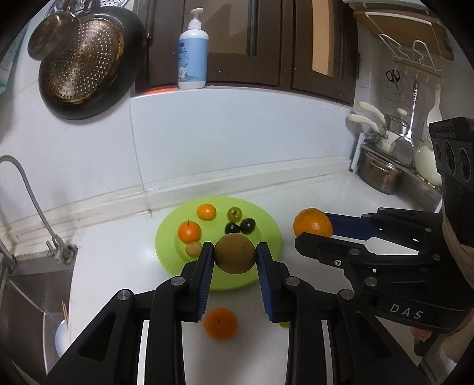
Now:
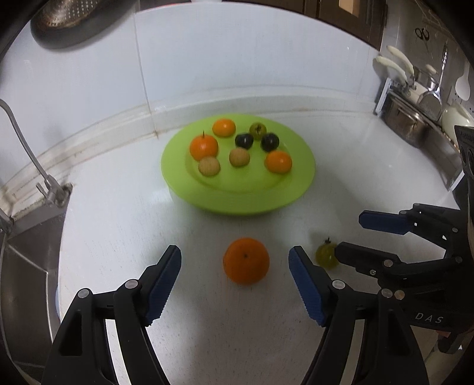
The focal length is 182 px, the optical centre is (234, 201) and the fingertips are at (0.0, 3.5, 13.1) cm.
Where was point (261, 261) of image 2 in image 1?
[230, 324]
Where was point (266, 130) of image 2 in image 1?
[242, 213]
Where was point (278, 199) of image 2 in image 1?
[251, 275]
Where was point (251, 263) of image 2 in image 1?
[222, 325]
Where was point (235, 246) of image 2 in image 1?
[212, 314]
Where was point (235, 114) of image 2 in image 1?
[217, 195]
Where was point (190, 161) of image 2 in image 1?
[179, 243]
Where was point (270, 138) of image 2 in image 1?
[248, 222]
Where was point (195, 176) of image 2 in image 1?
[183, 257]
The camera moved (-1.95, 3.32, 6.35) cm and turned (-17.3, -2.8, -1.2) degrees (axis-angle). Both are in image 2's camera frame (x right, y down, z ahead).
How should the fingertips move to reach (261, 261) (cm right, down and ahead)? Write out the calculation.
In image 1: (230, 324)
Lens distortion: too large to triangulate
Estimated depth ~ 14.2 cm
Right of the camera ~ 2.1 cm
Down from the camera ~ 4.9 cm
From the fingertips = (right, down, depth) - fingertips = (2.1, 4.9, 14.2) - (0.0, 3.5, 13.1) = (2.1, 1.4, 1.1) cm
Between the fingers? maybe
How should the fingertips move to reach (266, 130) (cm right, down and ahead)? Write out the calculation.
In image 1: (242, 213)
Lens distortion: too large to triangulate
Estimated depth ~ 27.7 cm
Right of the camera ~ 5.1 cm
Down from the camera ~ -11.5 cm
From the fingertips = (right, down, depth) - fingertips = (5.1, -11.5, 27.7) - (0.0, 3.5, 13.1) = (5.1, -15.0, 14.6) cm
Between the fingers? no
